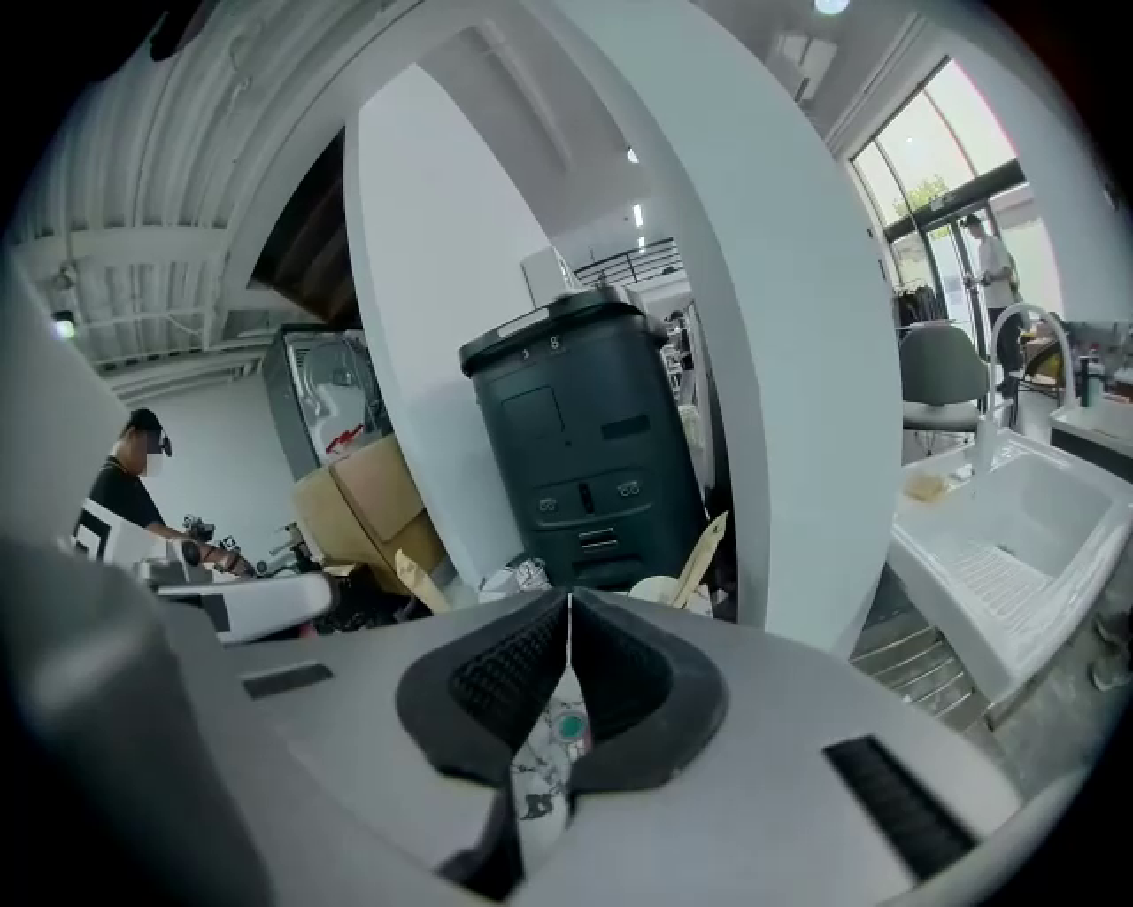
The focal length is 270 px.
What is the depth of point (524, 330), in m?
0.569
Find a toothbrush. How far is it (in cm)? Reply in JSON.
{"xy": [705, 553], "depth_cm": 23.6}
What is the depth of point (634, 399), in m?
0.618
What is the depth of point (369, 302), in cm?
62.3
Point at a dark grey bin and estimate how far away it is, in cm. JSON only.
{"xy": [578, 433], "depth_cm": 65.8}
